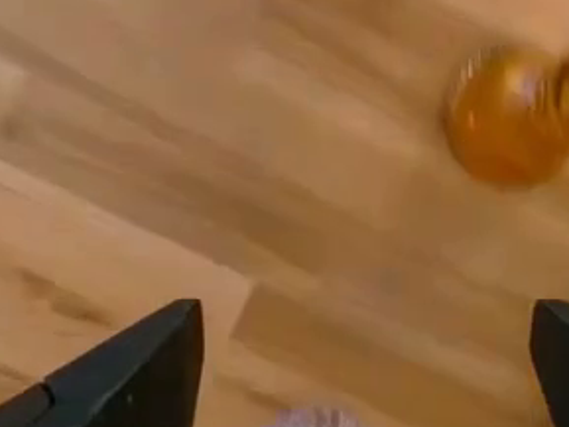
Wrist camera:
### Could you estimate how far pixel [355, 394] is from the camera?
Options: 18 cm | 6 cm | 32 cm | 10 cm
32 cm

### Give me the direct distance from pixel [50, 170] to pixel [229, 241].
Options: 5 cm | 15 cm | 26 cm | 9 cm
9 cm

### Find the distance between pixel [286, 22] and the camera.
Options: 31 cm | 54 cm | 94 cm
31 cm

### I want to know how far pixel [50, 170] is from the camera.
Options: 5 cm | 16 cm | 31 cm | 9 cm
31 cm

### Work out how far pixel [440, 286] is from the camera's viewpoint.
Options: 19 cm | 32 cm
32 cm

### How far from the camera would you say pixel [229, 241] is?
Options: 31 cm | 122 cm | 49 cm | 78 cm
31 cm

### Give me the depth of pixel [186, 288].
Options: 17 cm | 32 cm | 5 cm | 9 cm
32 cm

